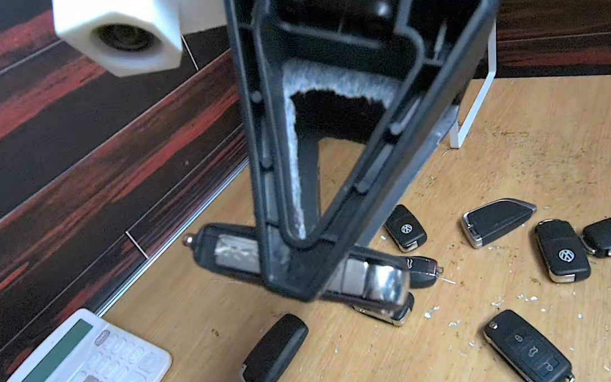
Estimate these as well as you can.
Which has more distance from the camera: the point at <45, 202> or the point at <596, 163>?
=> The point at <45, 202>.
The point at <521, 193> or the point at <30, 298>: which one is nearer the camera?
=> The point at <521, 193>.
What distance separates the point at <239, 32> from the camera?
=> Approx. 3.8 in.
How far back from the lens is the point at <82, 352>?
=> Approx. 16.6 in.
how far is it the point at <82, 352> to the point at <30, 298>
=> Approx. 4.7 in.
Tell me the distance from the viewpoint to the point at <65, 366>.
=> Approx. 16.3 in.
